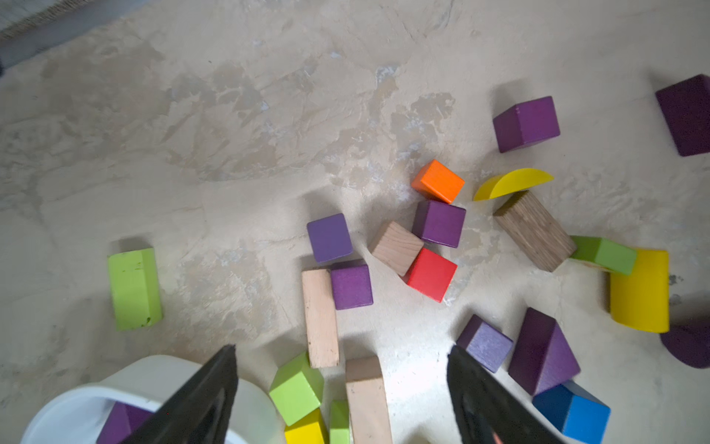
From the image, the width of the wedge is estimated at 0.046 meters.
